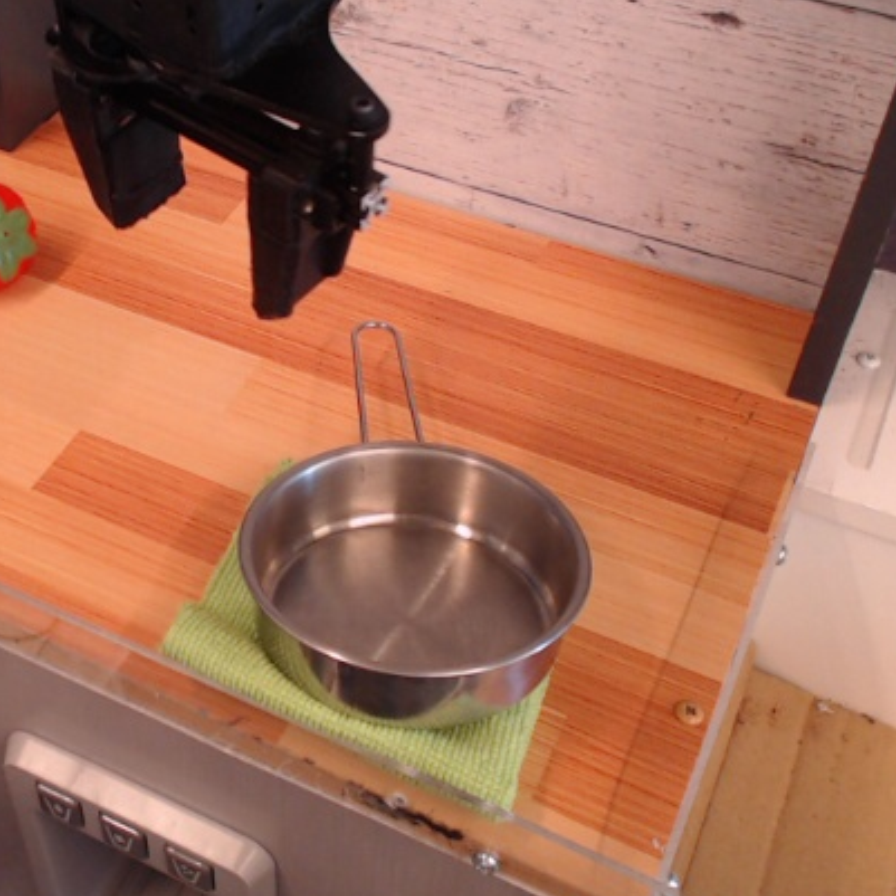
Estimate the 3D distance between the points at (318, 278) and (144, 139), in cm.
5.9
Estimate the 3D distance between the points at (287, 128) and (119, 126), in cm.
5.1
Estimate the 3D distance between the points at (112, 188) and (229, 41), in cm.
7.2
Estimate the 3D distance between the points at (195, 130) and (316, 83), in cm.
4.0
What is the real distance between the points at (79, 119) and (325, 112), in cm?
7.7
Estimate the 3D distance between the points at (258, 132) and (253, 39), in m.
0.023
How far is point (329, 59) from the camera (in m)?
0.299
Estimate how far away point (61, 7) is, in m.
0.333
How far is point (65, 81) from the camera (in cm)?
33.0
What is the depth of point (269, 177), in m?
0.299
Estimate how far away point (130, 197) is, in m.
0.359
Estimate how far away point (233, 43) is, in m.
0.293
